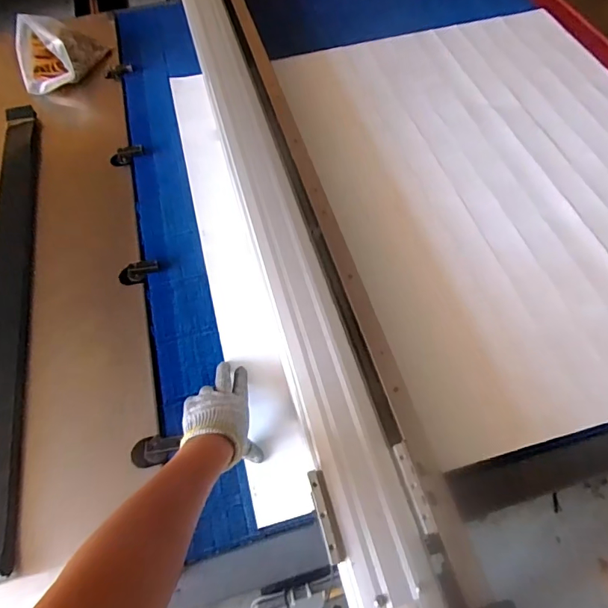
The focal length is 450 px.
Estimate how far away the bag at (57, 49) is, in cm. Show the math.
Edges: (15, 49), (110, 49)
Real span: about 22.7 cm
Span in pixels = 110 - 15 = 95 px
Depth = focal length * real span / span in pixels = 450 * 22.7 / 95 = 107.5 cm
